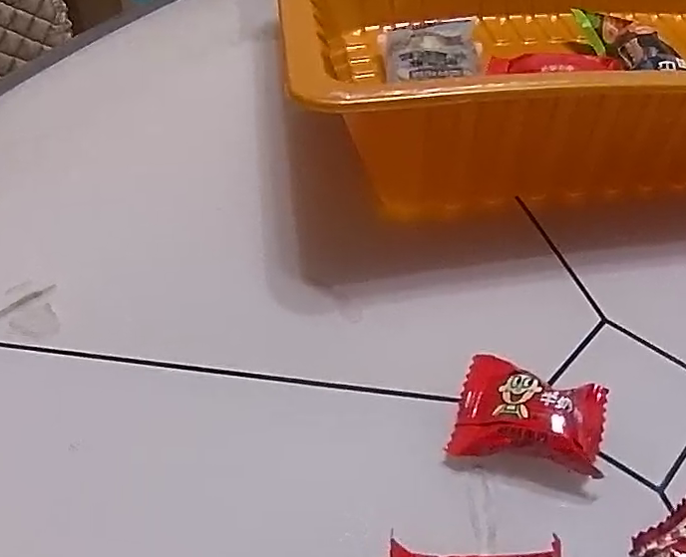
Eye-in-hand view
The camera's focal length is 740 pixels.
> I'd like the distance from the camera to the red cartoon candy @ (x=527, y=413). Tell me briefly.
Estimated at 186 mm.
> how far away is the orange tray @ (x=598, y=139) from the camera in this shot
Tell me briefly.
It's 241 mm away.
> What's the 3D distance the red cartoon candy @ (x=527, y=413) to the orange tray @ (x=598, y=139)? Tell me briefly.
About 107 mm apart.
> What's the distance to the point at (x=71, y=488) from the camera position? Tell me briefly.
The camera is 204 mm from the point at (x=71, y=488).
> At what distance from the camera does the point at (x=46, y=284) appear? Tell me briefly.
Roughly 268 mm from the viewpoint.
